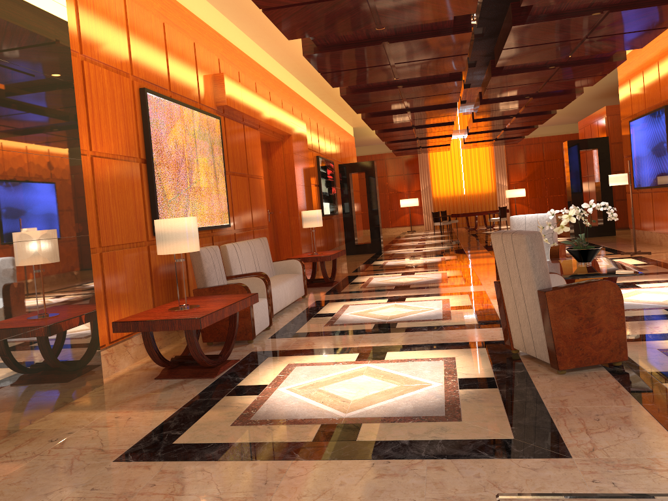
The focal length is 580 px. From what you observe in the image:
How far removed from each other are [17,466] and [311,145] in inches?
424

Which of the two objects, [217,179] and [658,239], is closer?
[217,179]

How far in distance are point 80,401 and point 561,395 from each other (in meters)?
3.29

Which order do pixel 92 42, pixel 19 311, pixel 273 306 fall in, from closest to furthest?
1. pixel 19 311
2. pixel 92 42
3. pixel 273 306

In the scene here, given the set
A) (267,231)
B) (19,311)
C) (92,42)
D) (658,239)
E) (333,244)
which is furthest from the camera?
(333,244)

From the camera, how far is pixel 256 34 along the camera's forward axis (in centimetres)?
934

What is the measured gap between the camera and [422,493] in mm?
2421

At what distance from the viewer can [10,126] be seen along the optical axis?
3.82 metres

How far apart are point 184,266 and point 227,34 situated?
12.8ft

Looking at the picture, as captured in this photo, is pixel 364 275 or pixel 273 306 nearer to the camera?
pixel 273 306

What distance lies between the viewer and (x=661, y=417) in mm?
2987

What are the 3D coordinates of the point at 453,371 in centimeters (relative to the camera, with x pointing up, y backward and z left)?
(-103, -412, -85)

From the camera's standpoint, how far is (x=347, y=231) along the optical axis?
15753 mm

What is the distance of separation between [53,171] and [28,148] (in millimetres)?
284

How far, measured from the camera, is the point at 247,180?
28.4 ft

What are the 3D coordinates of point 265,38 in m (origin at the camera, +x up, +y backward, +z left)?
(3.13, -9.58, 1.14)

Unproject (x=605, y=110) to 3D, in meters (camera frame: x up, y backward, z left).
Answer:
(3.29, -16.29, -7.66)

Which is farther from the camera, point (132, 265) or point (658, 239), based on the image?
point (658, 239)

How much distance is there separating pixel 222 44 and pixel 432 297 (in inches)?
179

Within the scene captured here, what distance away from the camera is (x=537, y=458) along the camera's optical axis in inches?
104

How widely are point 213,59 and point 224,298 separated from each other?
12.8ft

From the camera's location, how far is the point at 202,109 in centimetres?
718

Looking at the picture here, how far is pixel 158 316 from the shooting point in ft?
14.4
